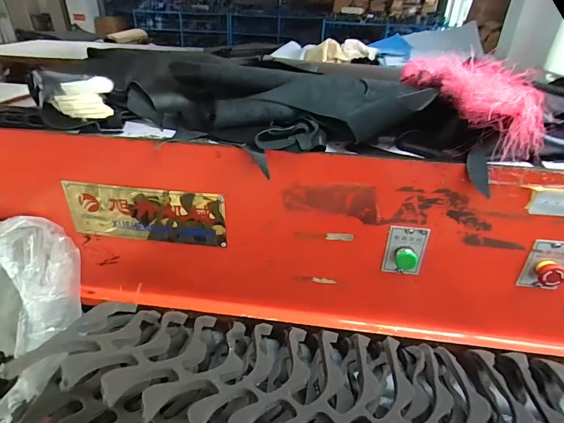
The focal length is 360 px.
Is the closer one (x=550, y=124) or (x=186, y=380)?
(x=186, y=380)

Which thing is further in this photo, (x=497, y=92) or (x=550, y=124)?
(x=550, y=124)

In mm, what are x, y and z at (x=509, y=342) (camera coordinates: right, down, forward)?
(422, 243, 659)

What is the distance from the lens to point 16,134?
0.562m

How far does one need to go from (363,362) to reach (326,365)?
0.198 feet

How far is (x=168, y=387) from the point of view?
1.529 ft

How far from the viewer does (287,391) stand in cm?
50.7

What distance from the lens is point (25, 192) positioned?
61.8cm

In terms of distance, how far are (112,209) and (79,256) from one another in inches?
4.93

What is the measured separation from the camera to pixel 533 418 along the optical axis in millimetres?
505

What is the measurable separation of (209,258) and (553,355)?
65.6 cm

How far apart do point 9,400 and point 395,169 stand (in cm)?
71.0

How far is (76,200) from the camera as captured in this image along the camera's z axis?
61.3 cm

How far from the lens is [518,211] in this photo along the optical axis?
1.633ft

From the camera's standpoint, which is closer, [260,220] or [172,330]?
[260,220]

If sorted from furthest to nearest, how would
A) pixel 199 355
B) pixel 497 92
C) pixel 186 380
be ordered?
pixel 199 355
pixel 186 380
pixel 497 92

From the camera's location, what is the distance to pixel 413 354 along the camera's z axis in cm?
62.3

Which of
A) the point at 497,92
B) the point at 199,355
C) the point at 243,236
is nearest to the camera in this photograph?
the point at 497,92

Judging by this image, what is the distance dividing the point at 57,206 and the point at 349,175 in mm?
512

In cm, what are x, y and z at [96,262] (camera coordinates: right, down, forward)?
(-34.6, 9.5, 66.3)

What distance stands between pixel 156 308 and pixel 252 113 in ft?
1.373

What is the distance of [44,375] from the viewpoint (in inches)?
22.84

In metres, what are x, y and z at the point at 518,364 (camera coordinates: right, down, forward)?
(0.375, 0.242, 0.564)
